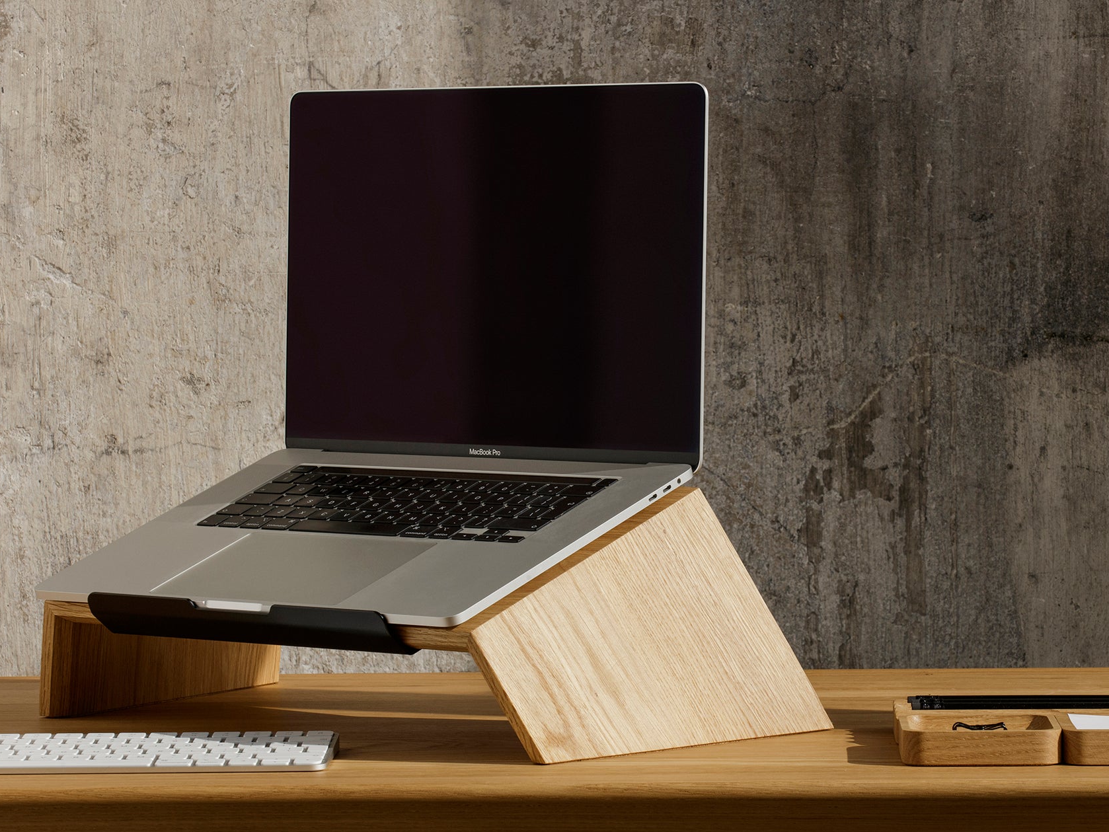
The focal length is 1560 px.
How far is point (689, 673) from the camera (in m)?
0.888
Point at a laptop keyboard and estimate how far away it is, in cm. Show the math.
Location: (407, 503)
Edges: (201, 520), (613, 480)
Span in the image = √((613 - 201)² + (520 - 480)²) = 414 px
True span ≈ 25.5 cm
Depth = focal length · true span / span in the image = 1560 · 25.5 / 414 = 96.1 cm
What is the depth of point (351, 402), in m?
1.075
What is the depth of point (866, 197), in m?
1.406
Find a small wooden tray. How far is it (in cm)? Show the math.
Location: (975, 744)
Edges: (894, 735), (1059, 740)
Span in the image = √((1059 - 894)² + (740 - 735)²) = 165 px
True span ≈ 8.8 cm
Depth = focal length · true span / span in the image = 1560 · 8.8 / 165 = 83.2 cm
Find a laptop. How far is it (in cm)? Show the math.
Location: (447, 368)
Edges: (225, 637), (686, 83)
Span in the image = √((686 - 225)² + (637 - 83)²) = 721 px
True span ≈ 47.3 cm
Depth = focal length · true span / span in the image = 1560 · 47.3 / 721 = 102.3 cm
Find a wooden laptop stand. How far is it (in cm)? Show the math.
Location: (536, 651)
Edges: (41, 664), (786, 643)
Span in the image = √((786 - 41)² + (664 - 643)²) = 745 px
True span ≈ 42.4 cm
Depth = focal length · true span / span in the image = 1560 · 42.4 / 745 = 88.8 cm
